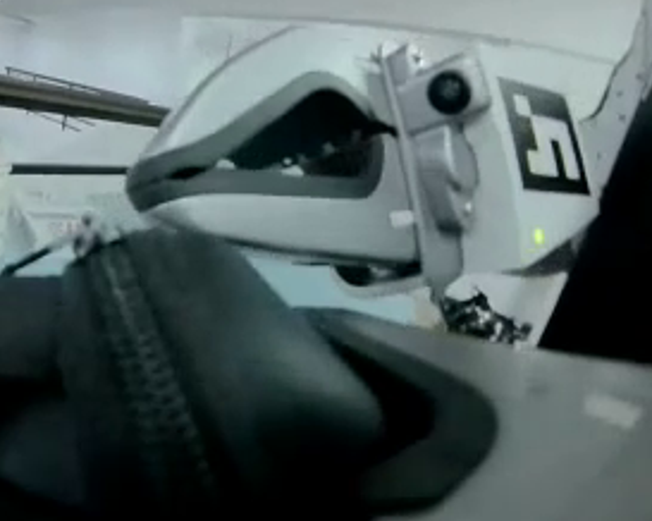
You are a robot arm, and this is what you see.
<question>Is point (5, 168) more in the foreground than point (17, 256)? True or false?</question>
<answer>True</answer>
<question>How far away does point (447, 17) sit from the point where this was shot? Tell me briefly.</question>
<answer>Roughly 288.1cm.</answer>
<question>Quick sanity check: point (294, 34) more than 20cm out from the camera? True or false?</question>
<answer>False</answer>
<question>Does the camera see point (151, 10) from a shorter distance than point (481, 127)? True or false?</question>
<answer>False</answer>
<question>dist point (481, 127) to point (17, 256)? Tell me briefly.</question>
<answer>Around 62.8cm, point to point.</answer>
